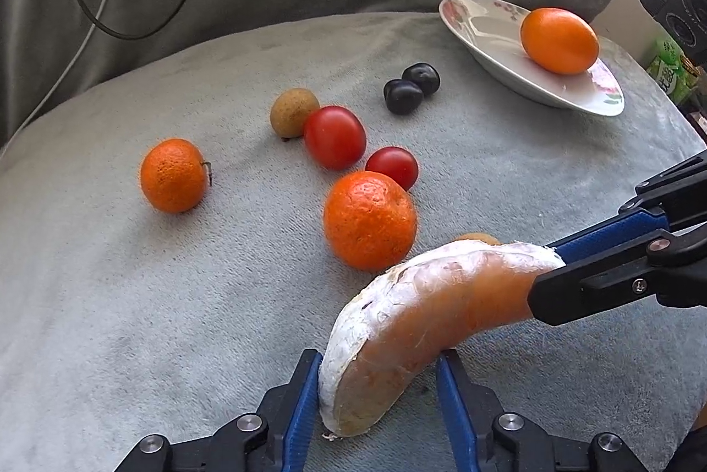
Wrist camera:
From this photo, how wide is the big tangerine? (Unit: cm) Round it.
Looks like 4 centimeters.

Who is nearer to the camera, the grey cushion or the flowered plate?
the grey cushion

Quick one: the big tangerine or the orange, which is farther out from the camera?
That would be the orange.

